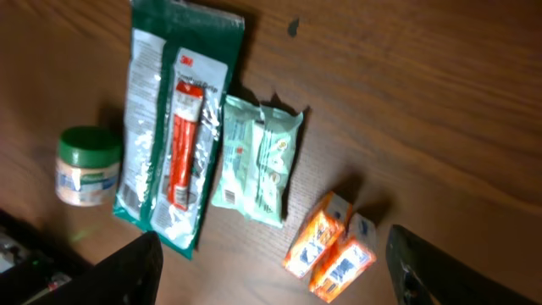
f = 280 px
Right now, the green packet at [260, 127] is 177 millimeters from the gripper tips.
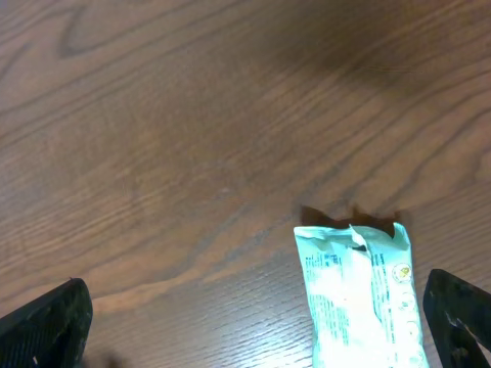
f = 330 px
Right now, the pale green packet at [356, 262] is 143 millimeters from the gripper tips.
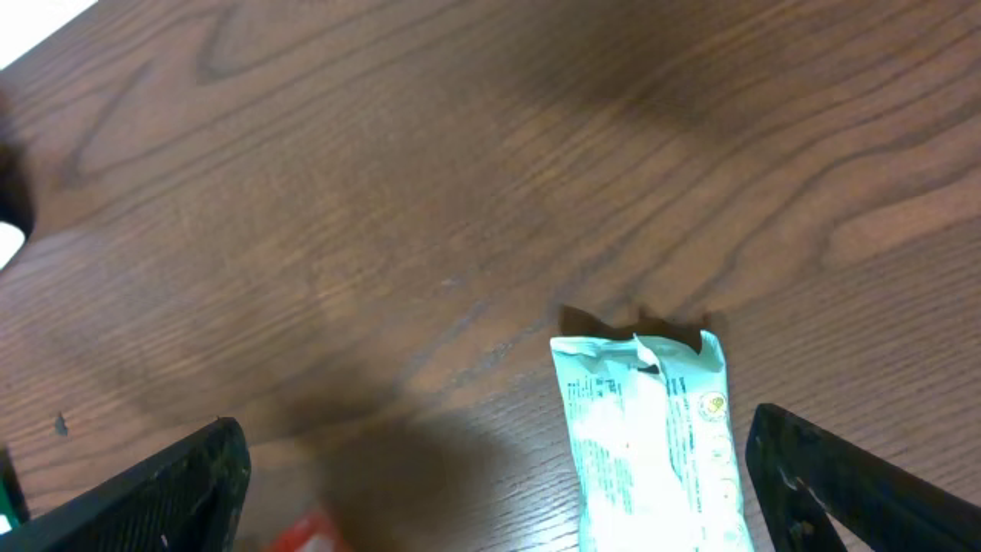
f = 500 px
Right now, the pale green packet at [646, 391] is 144 millimeters from the gripper tips.
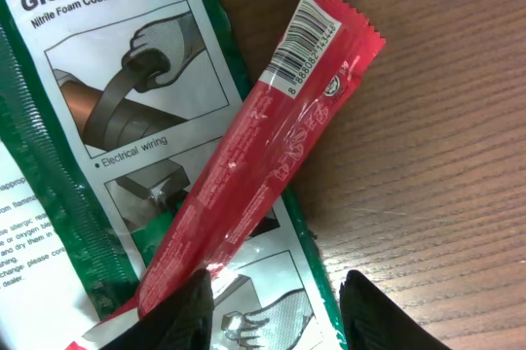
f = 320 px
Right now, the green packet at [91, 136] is 76 millimeters from the gripper tips.
